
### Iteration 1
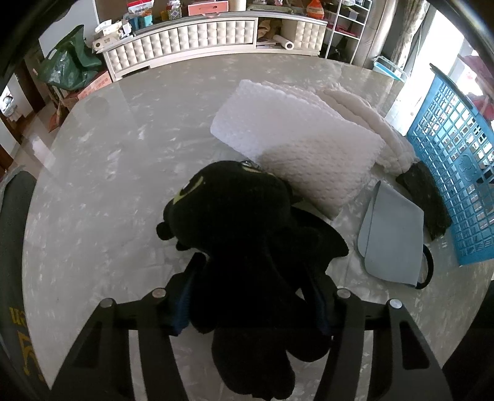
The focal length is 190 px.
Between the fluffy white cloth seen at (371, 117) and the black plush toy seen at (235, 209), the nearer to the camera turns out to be the black plush toy.

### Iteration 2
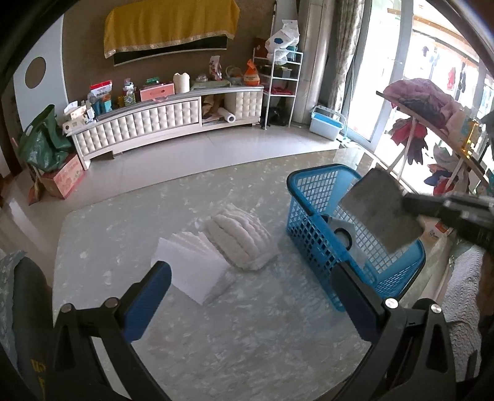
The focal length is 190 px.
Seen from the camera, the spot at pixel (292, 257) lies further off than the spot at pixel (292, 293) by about 4.8 cm.
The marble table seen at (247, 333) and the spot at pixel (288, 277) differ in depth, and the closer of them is the marble table seen at (247, 333).
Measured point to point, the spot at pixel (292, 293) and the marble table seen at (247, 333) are 10.5 cm apart.

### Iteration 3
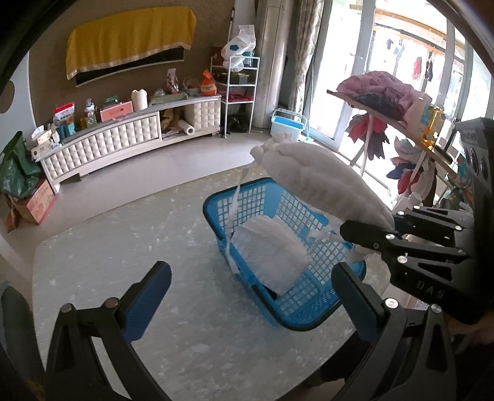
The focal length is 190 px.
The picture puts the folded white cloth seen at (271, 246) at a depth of 29.4 cm.
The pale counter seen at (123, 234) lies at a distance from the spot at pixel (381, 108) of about 92.1 cm.
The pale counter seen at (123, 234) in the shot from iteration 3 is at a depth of 38.3 cm.
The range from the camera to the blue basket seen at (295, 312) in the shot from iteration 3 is 30.6 cm.
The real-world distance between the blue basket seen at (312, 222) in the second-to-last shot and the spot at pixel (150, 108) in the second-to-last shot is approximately 139.9 cm.
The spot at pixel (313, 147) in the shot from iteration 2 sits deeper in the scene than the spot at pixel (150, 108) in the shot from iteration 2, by 42.3 cm.
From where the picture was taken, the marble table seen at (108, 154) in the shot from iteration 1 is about 15.6 cm away.
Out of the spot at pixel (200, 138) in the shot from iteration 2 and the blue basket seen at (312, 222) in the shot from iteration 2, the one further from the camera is the spot at pixel (200, 138) in the shot from iteration 2.
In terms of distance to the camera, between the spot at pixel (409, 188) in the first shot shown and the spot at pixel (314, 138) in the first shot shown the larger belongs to the spot at pixel (409, 188) in the first shot shown.
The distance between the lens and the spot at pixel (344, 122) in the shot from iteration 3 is 159.4 cm.
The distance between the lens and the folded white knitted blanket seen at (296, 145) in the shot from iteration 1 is 12.3 cm.
